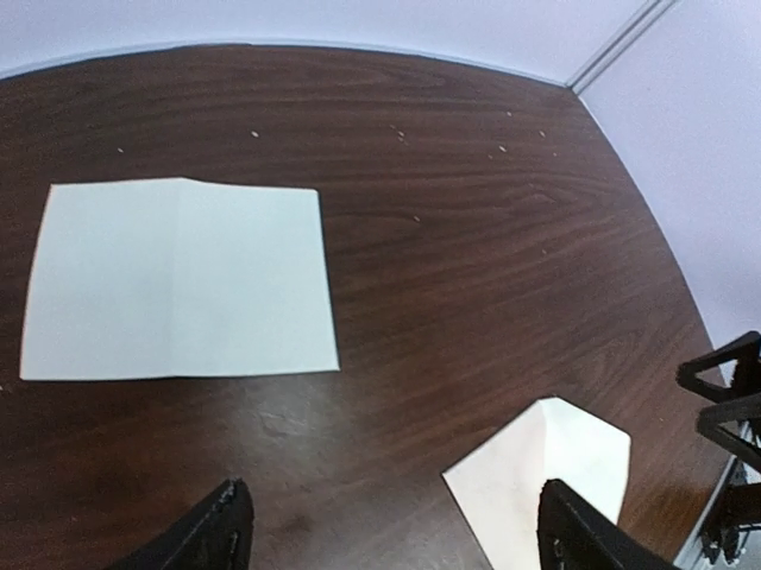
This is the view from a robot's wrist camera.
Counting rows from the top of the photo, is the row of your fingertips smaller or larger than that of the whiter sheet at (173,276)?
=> The row number is larger for the fingertips.
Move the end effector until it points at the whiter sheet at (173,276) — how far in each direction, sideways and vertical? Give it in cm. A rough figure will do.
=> 14 cm left and 0 cm up should do it.
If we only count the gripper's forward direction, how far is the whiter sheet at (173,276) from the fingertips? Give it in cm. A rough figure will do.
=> 15 cm more.
